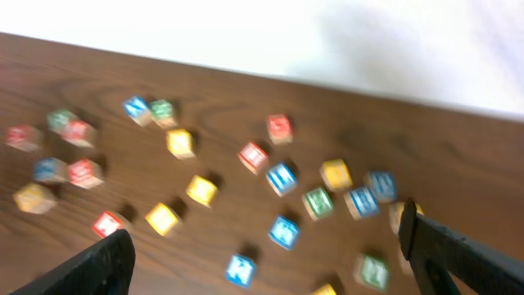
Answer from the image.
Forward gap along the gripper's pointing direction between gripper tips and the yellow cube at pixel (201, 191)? 24.3 centimeters.
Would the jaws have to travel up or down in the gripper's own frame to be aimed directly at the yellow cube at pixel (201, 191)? Down.
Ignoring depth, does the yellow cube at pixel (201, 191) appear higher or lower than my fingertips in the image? Higher.
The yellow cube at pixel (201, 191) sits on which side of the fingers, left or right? Left.
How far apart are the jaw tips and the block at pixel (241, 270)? 27.4 centimeters.
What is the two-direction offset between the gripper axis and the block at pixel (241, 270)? Left: 2.4 centimeters / down: 21.3 centimeters.
